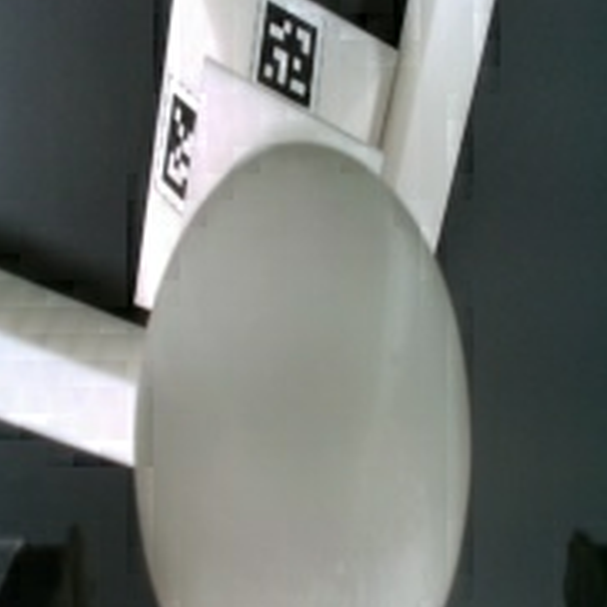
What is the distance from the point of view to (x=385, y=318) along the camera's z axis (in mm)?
89

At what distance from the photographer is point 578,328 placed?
25.3 cm

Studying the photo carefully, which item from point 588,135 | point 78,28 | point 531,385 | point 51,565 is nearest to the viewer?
point 51,565

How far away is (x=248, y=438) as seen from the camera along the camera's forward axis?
8.7 cm

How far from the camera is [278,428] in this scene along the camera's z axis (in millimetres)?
87

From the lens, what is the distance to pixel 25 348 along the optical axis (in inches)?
7.56

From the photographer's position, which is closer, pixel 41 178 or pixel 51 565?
pixel 51 565

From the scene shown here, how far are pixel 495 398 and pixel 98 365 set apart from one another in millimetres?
179

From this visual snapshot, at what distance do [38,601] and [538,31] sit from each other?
0.218 meters

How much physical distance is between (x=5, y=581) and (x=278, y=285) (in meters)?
0.047

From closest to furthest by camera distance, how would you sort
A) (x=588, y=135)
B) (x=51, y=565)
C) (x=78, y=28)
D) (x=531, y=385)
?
(x=51, y=565) < (x=78, y=28) < (x=588, y=135) < (x=531, y=385)

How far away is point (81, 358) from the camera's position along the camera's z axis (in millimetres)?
198

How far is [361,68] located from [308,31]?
0.072ft

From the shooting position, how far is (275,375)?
3.44 inches

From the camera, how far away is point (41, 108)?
0.204 metres

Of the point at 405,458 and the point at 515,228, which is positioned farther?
the point at 515,228

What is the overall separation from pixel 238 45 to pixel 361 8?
5.2 cm

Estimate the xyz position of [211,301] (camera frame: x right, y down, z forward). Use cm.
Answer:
(-1.6, 0.0, 8.9)

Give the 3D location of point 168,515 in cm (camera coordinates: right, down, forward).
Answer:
(-2.3, 2.0, 8.9)

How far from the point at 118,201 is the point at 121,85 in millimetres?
27

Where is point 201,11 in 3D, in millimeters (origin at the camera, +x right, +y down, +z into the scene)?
(-37, -60, 193)

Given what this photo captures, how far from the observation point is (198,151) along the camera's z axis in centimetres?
15.4

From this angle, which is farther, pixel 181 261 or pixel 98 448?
pixel 98 448
